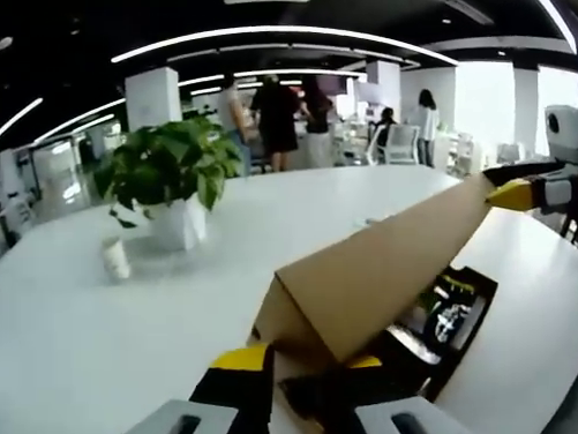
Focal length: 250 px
Operator: What is the distance between point 450,59 and point 148,134, measured point to point? (in m) Return JSON.
Robot: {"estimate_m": 6.46}
Operator: Can you tell how far point 414,157 is from the camera? (in m) Return JSON.
Robot: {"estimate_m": 2.98}
Operator: Tell which is farther away: point 144,293 or point 426,136. Return JSON.
Robot: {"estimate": "point 426,136"}
Operator: What's the depth to point 148,134? (in m) Return JSON.
Robot: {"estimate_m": 0.41}
Operator: How far does the camera sit from point 470,110? (in m) Return JSON.
Robot: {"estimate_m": 3.97}
Operator: Work out how much farther point 194,96 lies from the camera than point 450,59 does. (in m) Return JSON.
Robot: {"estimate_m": 1.61}
Operator: Distance from point 194,96 to point 144,293? (in m) Return JSON.
Robot: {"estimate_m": 6.50}
